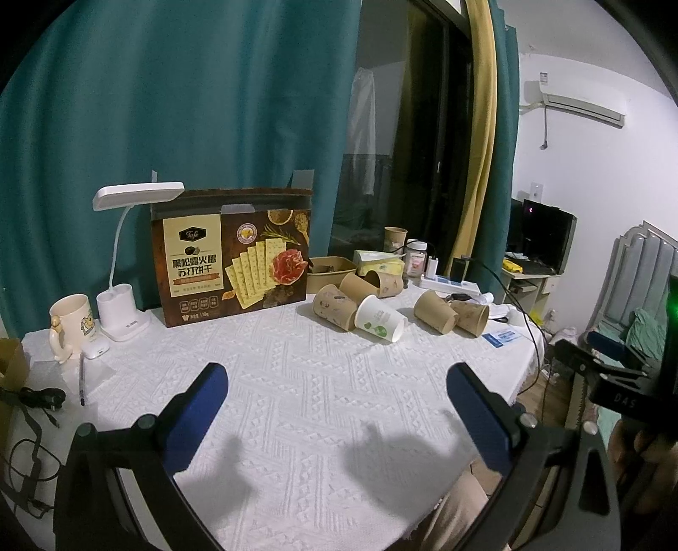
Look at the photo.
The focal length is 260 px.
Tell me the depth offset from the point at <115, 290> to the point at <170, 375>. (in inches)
Something like -2.4 inches.
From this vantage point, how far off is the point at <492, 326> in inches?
The point at <492, 326> sits about 22.1 inches away.
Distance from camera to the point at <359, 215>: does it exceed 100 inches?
No
